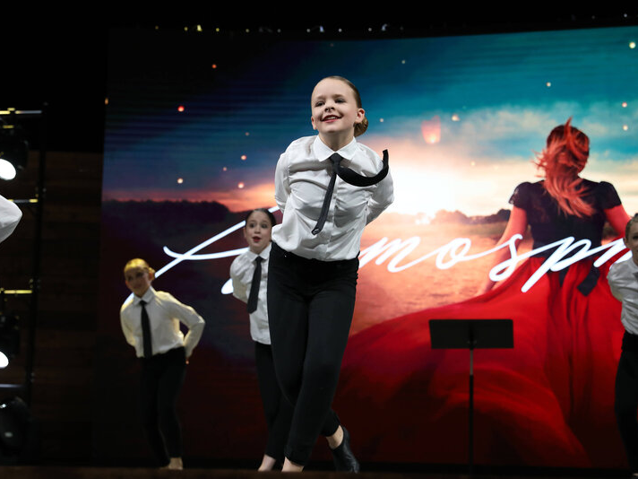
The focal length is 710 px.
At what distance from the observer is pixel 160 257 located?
600 centimetres

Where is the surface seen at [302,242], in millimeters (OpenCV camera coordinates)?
(-56, 11, 2394)

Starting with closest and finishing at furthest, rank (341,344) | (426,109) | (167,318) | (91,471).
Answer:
(91,471) → (341,344) → (167,318) → (426,109)

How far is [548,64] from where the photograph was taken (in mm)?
5843

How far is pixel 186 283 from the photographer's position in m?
5.98

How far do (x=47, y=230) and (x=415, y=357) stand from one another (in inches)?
140

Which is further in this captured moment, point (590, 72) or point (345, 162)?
point (590, 72)

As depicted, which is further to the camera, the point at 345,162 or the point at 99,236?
the point at 99,236

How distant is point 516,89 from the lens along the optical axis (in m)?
5.87

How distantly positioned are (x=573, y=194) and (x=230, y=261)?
112 inches

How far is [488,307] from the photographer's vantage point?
18.8ft

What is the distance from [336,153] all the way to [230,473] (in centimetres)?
116

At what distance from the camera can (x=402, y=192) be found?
590 centimetres

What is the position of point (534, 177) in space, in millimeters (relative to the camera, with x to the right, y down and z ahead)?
(1746, -505, 5795)

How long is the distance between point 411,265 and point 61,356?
3271mm

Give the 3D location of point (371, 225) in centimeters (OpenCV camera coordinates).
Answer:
(44, -12, 593)

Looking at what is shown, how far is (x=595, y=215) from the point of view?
5690mm

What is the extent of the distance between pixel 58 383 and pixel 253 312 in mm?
3084

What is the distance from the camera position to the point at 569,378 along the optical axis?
18.2 feet

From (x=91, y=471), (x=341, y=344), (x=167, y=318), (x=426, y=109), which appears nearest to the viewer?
(x=91, y=471)

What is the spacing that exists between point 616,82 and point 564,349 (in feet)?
7.11

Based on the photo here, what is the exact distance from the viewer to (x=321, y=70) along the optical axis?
607 cm
